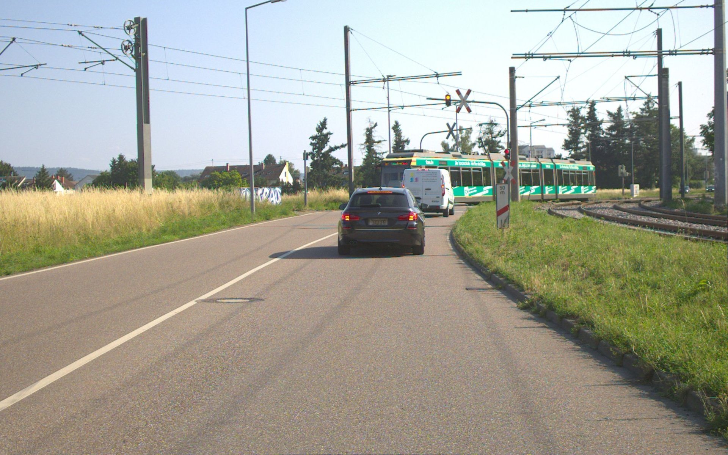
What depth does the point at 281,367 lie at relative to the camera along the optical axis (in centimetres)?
1079

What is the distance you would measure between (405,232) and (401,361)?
1630 cm

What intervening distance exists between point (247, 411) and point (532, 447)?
2.14 metres

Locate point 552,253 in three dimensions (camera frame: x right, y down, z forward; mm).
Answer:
(2884, 464, 19603)

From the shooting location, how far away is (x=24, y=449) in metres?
7.59

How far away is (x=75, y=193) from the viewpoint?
40927 millimetres

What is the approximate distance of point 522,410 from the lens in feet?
28.9

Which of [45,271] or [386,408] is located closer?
[386,408]

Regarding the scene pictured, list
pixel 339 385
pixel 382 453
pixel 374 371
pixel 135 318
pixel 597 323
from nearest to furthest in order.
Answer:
pixel 382 453, pixel 339 385, pixel 374 371, pixel 597 323, pixel 135 318

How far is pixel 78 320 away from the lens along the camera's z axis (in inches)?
582

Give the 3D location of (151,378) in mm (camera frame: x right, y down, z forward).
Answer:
(-1649, 1215, 10216)

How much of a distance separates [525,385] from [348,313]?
18.2 feet

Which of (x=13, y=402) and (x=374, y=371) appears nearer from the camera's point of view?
(x=13, y=402)

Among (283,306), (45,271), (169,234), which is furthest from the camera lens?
(169,234)

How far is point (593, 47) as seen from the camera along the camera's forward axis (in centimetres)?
4777

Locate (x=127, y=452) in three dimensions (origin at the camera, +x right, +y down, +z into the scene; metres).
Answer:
(-1.33, 1.30, 7.41)

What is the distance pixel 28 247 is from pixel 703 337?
19.6 meters

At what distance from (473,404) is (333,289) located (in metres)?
9.71

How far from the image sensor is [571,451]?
24.5ft

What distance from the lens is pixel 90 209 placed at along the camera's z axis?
35.9 m

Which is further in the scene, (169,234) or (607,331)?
(169,234)

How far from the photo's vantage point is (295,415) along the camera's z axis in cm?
853

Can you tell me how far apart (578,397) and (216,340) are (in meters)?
4.47
